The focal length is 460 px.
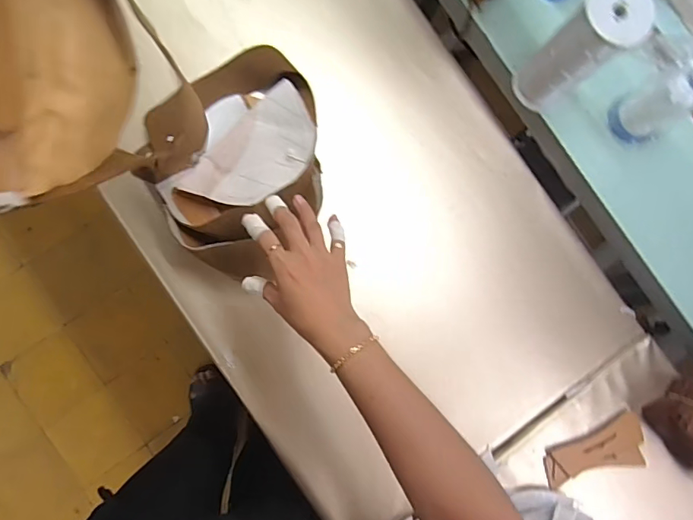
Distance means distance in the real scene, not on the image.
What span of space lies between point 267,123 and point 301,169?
0.071 m

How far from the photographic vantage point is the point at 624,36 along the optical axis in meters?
0.548

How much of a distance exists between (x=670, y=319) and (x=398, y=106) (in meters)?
0.489

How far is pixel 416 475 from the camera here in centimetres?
37.5

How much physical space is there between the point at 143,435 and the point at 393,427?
1057mm

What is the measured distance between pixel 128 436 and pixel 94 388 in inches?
6.44

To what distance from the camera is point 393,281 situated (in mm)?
678

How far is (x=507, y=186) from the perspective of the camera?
69.2cm

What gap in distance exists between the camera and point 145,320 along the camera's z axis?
1281 mm

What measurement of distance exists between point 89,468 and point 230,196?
988mm

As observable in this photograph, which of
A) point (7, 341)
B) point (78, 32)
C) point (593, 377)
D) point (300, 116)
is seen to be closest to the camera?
point (78, 32)

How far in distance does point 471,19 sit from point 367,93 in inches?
6.92

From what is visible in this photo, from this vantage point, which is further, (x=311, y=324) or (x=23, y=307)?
(x=23, y=307)

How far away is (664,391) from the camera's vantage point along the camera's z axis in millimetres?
673

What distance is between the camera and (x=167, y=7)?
63.9 centimetres

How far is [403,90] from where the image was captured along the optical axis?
0.700m

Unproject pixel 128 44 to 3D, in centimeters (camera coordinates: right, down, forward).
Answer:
(-20.8, -20.3, 44.1)

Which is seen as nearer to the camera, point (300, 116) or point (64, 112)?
point (64, 112)

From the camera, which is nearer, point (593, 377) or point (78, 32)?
point (78, 32)

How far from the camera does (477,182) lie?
27.37 inches

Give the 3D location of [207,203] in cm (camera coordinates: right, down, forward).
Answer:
(-17.9, -7.1, 58.7)

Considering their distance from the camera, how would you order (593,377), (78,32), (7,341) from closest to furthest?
1. (78,32)
2. (593,377)
3. (7,341)

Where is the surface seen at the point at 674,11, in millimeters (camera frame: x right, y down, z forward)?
(465, -352, 720)
